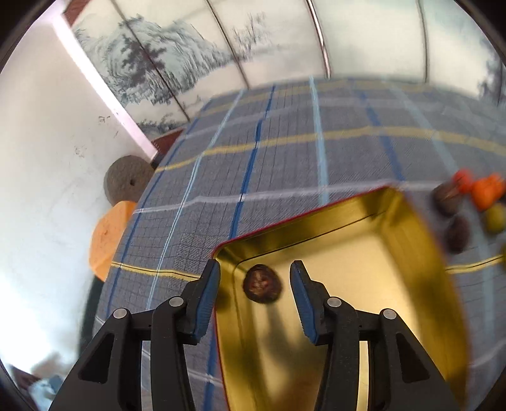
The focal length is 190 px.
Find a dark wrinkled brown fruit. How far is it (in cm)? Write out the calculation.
Pixel: (262, 287)
Edge pixels: (256, 302), (269, 267)
Apparent size = √((269 - 256)² + (302 - 267)²) = 37 px
Real size ≈ 3.3 cm
Depth = focal length · real size / apparent size = 190 · 3.3 / 37 = 16.9 cm
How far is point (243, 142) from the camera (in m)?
0.326
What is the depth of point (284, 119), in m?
0.328
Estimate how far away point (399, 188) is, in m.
0.180
